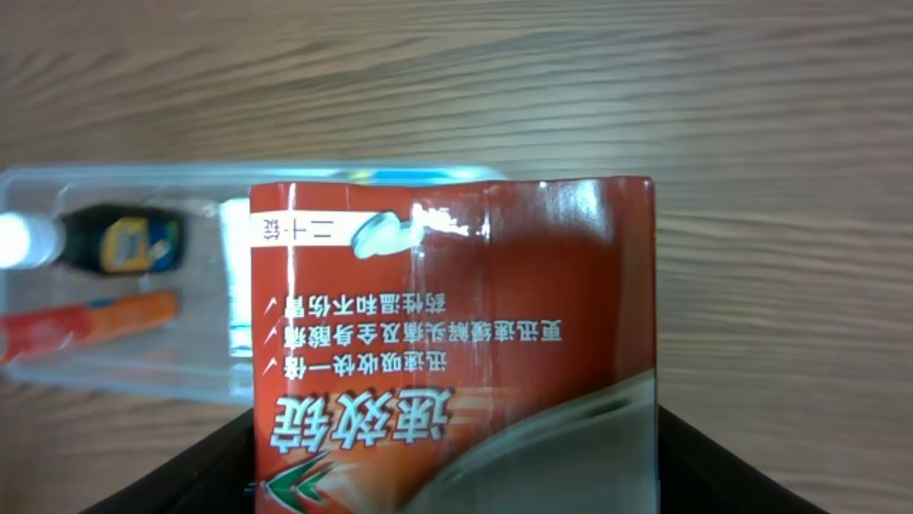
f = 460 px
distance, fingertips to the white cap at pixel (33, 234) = 30 cm
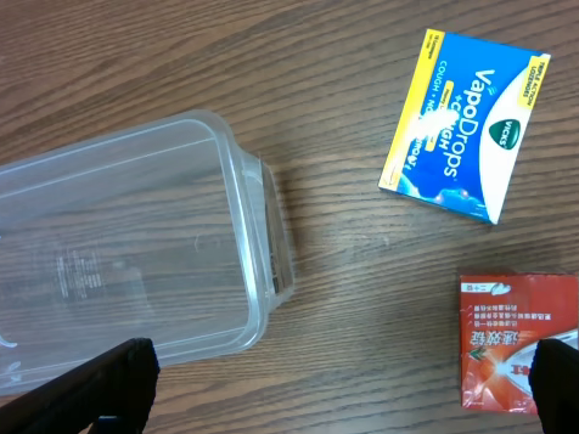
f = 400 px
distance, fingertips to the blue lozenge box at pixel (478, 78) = 22 cm
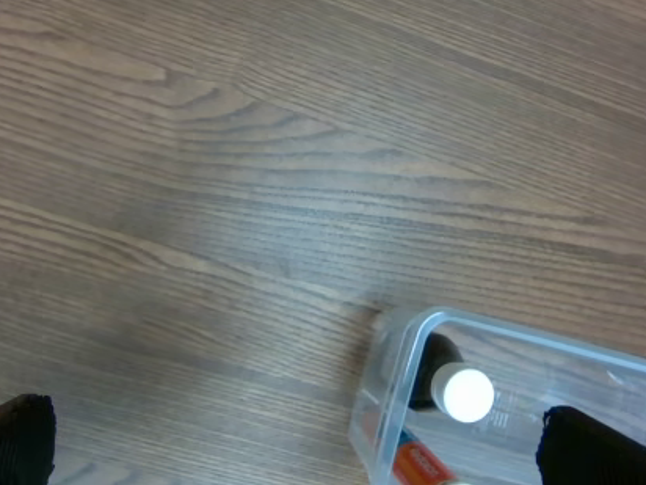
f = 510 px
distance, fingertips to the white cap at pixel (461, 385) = 21 cm
